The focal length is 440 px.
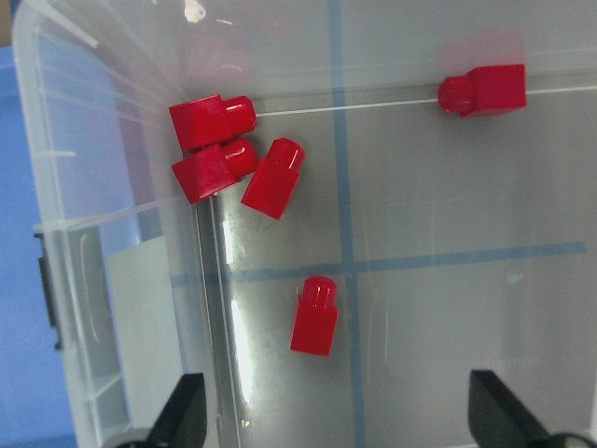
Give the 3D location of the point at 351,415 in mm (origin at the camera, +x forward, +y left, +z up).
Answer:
(383, -40, -169)

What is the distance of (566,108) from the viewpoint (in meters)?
0.33

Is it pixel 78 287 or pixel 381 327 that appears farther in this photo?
pixel 381 327

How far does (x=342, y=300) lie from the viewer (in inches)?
14.28

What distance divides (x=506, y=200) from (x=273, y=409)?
261 mm

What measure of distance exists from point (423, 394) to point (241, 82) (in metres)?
0.30

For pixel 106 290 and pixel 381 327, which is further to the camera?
pixel 381 327

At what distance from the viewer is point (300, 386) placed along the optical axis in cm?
37.5

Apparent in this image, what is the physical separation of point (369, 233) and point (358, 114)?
9.4cm

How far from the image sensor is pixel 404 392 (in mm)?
382

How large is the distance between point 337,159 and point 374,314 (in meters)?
0.13

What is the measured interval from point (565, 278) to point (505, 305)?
5.5 cm

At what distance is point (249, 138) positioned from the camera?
1.092ft

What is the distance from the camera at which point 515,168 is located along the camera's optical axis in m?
0.34

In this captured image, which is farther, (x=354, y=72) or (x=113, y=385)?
(x=354, y=72)

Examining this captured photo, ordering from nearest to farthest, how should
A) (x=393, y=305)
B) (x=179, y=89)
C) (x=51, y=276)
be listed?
(x=51, y=276), (x=179, y=89), (x=393, y=305)

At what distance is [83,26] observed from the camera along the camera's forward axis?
194mm

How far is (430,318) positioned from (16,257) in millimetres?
345

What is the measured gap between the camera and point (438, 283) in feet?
1.19

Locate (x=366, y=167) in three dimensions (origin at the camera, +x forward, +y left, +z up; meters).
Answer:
(0.341, -0.047, 0.044)

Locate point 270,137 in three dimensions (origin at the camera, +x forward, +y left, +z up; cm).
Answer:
(33.3, 2.7, 6.5)

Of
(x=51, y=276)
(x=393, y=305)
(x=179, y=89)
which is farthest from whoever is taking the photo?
(x=393, y=305)

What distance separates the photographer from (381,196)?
1.137ft
